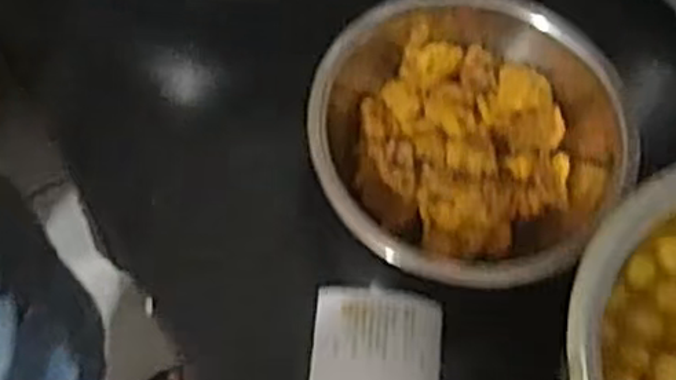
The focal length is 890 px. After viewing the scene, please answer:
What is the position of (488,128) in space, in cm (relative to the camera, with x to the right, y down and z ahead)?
(11.3, -4.6, 67.7)

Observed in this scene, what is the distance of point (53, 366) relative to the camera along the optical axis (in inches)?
34.40

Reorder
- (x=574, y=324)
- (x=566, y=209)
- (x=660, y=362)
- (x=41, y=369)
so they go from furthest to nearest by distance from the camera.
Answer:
1. (x=41, y=369)
2. (x=566, y=209)
3. (x=660, y=362)
4. (x=574, y=324)

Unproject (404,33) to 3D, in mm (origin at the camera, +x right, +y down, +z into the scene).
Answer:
(51, -121, 693)

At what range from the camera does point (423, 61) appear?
0.67m

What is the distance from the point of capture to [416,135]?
67.0cm

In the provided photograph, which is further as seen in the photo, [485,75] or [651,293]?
[485,75]

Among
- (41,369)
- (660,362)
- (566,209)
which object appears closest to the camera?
(660,362)

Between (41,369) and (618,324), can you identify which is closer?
(618,324)

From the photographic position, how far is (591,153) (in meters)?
0.68

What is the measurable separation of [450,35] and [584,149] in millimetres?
134

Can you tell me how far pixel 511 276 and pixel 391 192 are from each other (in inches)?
4.05

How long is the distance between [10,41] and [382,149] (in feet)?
1.24

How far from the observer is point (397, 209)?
0.64m

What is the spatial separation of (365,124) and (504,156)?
106mm

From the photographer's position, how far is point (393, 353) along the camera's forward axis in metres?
0.63

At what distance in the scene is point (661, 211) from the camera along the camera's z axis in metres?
0.55

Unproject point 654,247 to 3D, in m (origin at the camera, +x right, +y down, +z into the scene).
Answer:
(0.218, 0.039, 0.628)

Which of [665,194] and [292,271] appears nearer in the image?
[665,194]

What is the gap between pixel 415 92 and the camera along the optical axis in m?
0.67

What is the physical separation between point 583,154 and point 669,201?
13.7cm

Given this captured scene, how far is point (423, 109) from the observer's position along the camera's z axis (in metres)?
0.67

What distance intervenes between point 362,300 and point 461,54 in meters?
0.20
